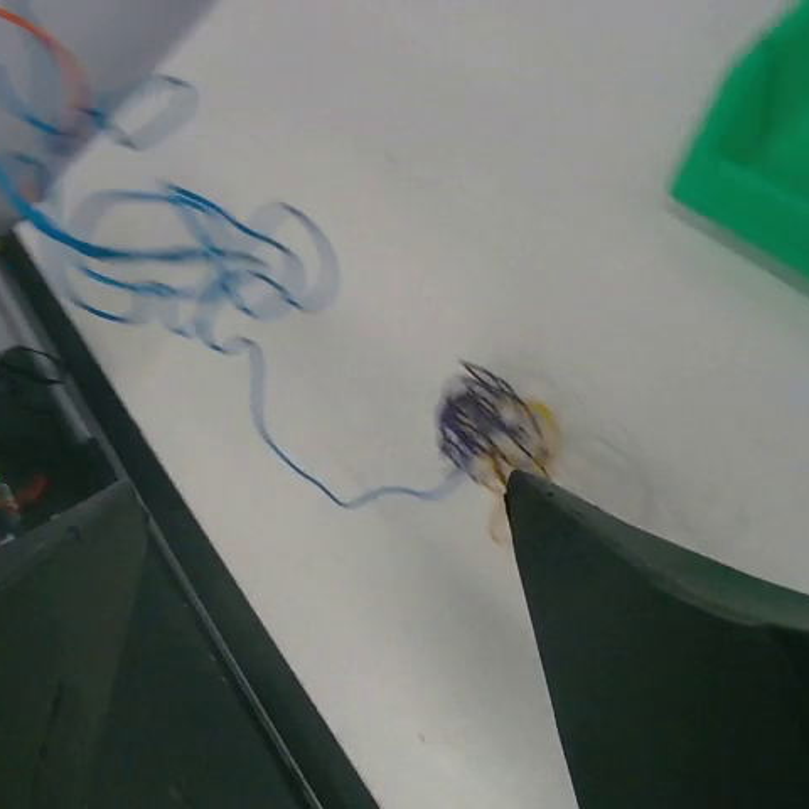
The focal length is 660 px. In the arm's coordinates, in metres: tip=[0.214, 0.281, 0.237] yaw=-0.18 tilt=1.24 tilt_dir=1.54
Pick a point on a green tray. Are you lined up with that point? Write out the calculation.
Green tray: at (762, 139)
Spot straight below the gripper: (513, 572)
Offset right in the image ≈ 0.156 m
Offset up in the image ≈ 0.221 m
Image right, in the arm's axes = (cos(yaw), sin(yaw)) = (cos(-0.18), sin(-0.18)) = (0.984, -0.179)
Image up, in the arm's axes = (-sin(yaw), cos(yaw)) = (0.179, 0.984)
Move = offset right · image right + offset up · image up = 0.156 · (0.984, -0.179) + 0.221 · (0.179, 0.984) = (0.193, 0.190) m
Target = tip + move = (0.214, 0.281) + (0.193, 0.190) = (0.407, 0.471) m
Length of the move = √(0.193² + 0.190²) = 0.271 m
Lined up (within 0.02 m)? 0.271 ≥ 0.02, so no
